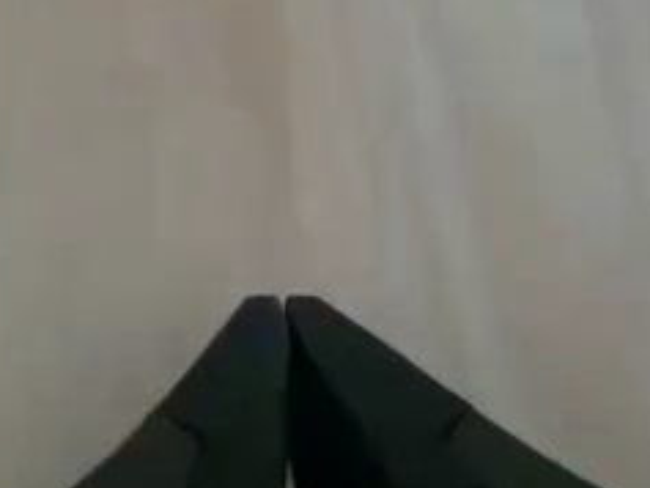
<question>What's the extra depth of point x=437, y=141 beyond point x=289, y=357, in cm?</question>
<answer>3.6</answer>
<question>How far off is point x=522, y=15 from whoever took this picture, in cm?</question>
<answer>13.4</answer>
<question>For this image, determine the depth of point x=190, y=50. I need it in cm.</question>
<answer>12.5</answer>
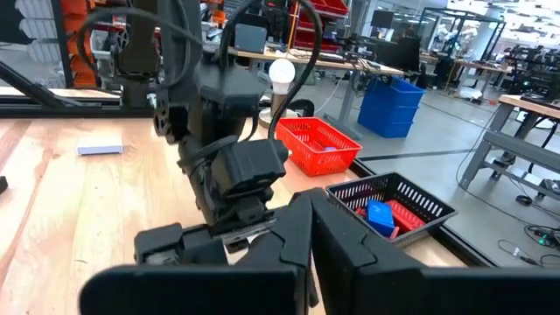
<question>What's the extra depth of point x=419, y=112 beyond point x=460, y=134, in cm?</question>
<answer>67.3</answer>
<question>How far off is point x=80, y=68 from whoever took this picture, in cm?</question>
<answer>234.5</answer>
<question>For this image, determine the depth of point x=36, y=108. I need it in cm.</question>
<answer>52.1</answer>
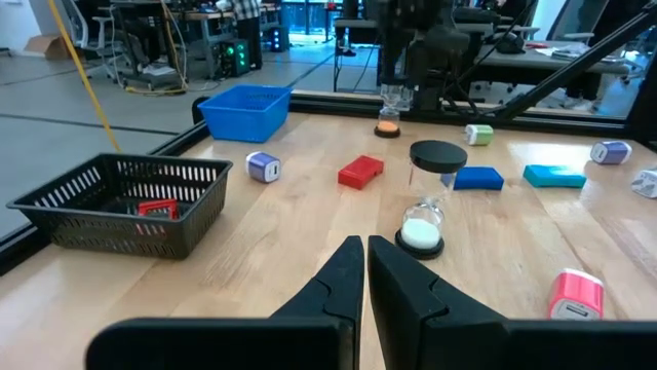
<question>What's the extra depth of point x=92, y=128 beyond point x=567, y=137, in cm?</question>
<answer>219.8</answer>
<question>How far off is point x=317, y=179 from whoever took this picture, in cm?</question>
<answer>43.1</answer>
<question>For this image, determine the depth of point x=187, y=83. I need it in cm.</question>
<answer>383.6</answer>
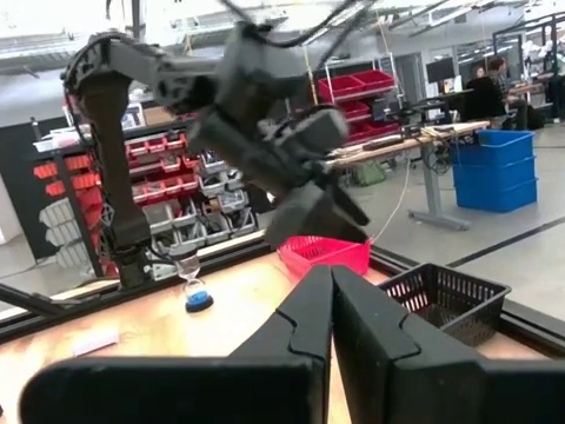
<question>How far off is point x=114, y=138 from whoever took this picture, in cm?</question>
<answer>60.3</answer>
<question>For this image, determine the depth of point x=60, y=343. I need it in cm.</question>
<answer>59.8</answer>
